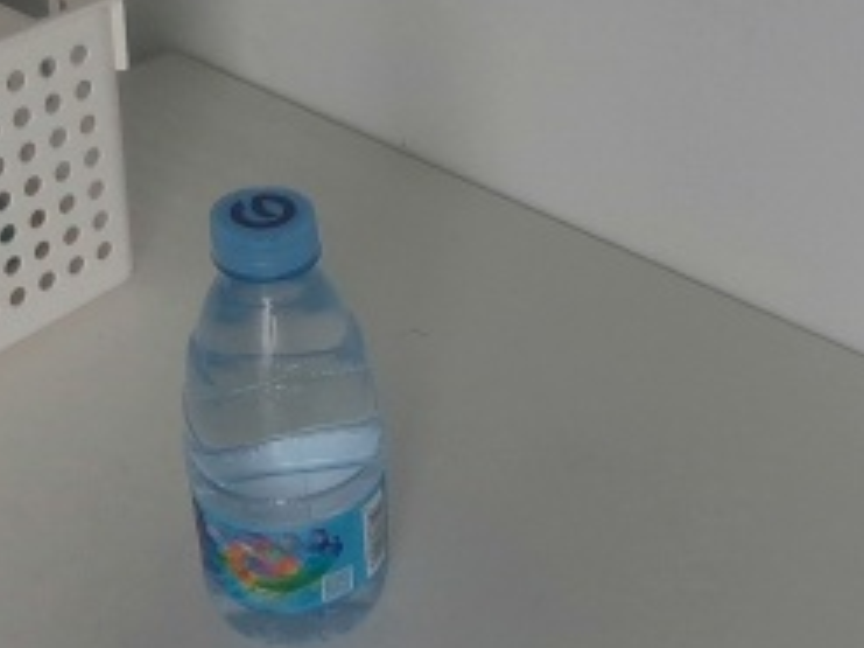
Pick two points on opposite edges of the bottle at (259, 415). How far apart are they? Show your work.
Real size ≈ 6.2 cm
Opposite edges: (188, 419), (380, 410)
Size in the image = √((380 - 188)² + (419 - 410)²) = 192 px
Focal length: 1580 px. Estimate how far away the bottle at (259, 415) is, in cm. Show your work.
Distance from the camera = focal length · real size / size in the image = 1580 · 6.2 / 192 = 51.0 cm
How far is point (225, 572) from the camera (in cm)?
53.9
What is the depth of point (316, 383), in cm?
50.2
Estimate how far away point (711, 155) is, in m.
0.705
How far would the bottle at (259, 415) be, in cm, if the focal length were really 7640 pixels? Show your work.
Distance from the camera = focal length · real size / size in the image = 7640 · 6.2 / 192 = 246.7 cm
